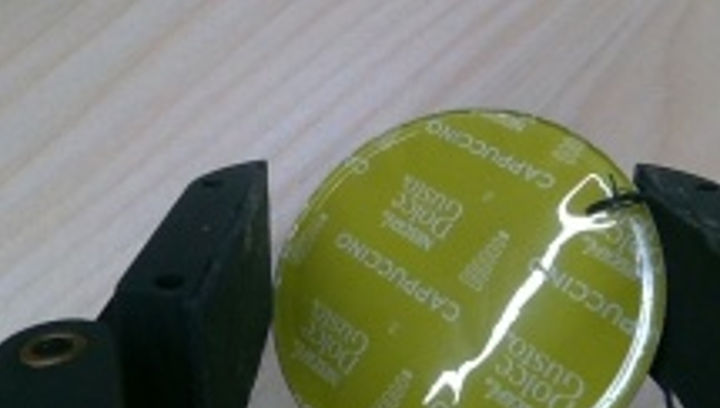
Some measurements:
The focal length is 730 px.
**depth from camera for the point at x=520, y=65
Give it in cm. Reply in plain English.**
The distance between the lens and the point at x=520, y=65 is 16.9cm.

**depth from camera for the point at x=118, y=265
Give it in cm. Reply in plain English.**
The distance between the lens and the point at x=118, y=265 is 14.8cm.

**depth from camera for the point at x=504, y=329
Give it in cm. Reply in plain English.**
The distance between the lens and the point at x=504, y=329 is 8.6cm.

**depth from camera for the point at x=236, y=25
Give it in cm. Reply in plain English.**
The distance between the lens and the point at x=236, y=25 is 17.5cm.

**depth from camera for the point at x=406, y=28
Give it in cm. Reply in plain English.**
The distance between the lens and the point at x=406, y=28 is 17.4cm.

